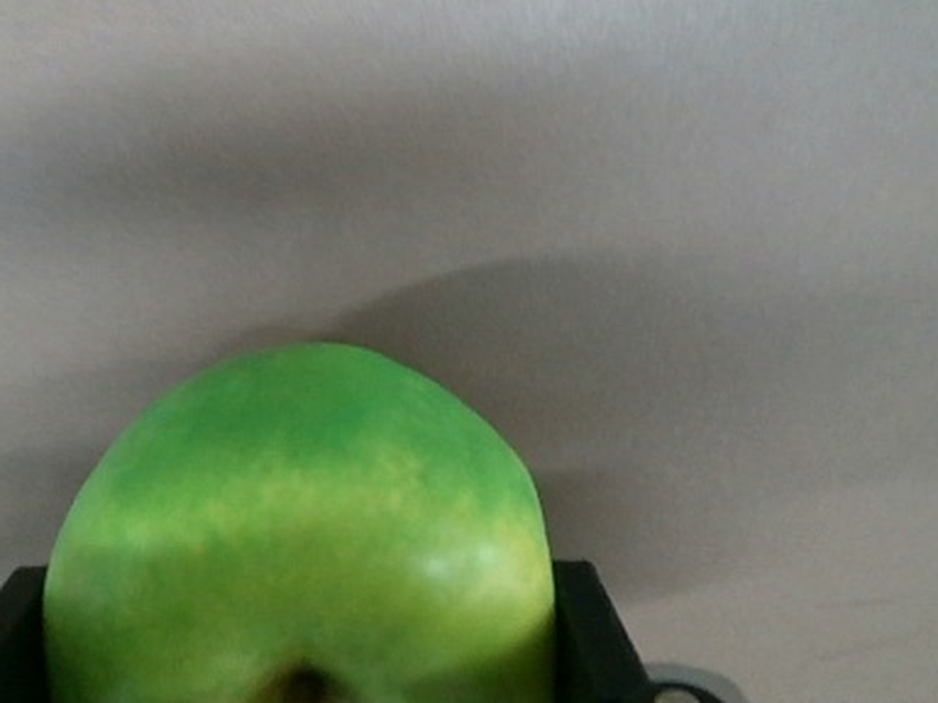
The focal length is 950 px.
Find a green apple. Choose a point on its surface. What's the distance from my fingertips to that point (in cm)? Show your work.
Where the fingertips would meet: pixel (305, 591), depth ~ 16.4 cm
Green apple: pixel (299, 574), depth ~ 12.2 cm
Forward = object depth - fingertip depth = 12.2 - 16.4 = -4.2 cm
Right of the fingertips ~ 0.2 cm
Down from the fingertips ~ -1.7 cm
Straight-line distance = sqrt(forward**2 + right**2 + down**2) = sqrt((-4.2)**2 + 0.2**2 + (-1.7)**2) = 4.5 cm
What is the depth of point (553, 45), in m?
0.180
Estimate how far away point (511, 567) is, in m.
0.130
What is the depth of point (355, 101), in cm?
18.5
